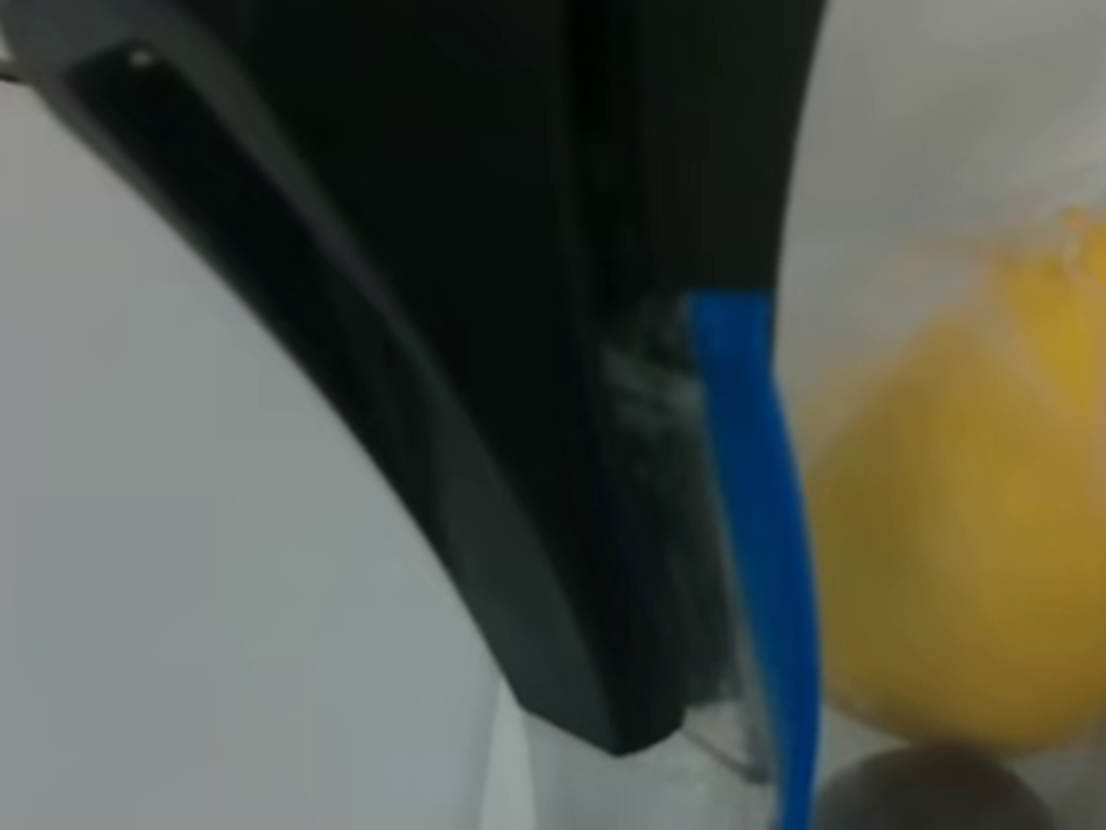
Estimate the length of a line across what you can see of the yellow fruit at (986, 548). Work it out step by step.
Physical size ≈ 7.1 cm
Edge pixels: (983, 746), (991, 253)
Size in pixels = √((991 - 983)² + (746 - 253)²) = 493 px
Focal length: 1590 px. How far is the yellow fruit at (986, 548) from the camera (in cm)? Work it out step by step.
Distance = focal length × physical size / size in pixels = 1590 × 7.1 / 493 = 22.9 cm
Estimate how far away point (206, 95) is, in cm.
10.1
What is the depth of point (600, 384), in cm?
11.6
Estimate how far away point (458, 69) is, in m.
0.10
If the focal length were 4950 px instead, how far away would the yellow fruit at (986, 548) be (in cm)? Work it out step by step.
Distance = focal length × physical size / size in pixels = 4950 × 7.1 / 493 = 71.3 cm
